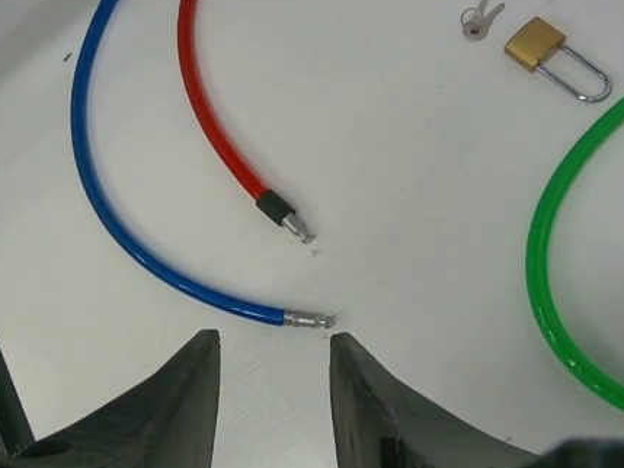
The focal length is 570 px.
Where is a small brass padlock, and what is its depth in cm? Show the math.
Location: (538, 39)
Edges: (518, 30), (603, 98)
Apparent span = sqrt((603 - 518)**2 + (98 - 30)**2) = 109 px
Physical span ~ 7.2 cm
Depth = focal length * physical span / apparent span = 570 * 7.2 / 109 = 37.7 cm
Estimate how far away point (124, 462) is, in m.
0.066
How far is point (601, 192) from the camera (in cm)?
35.2
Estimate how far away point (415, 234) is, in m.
0.386
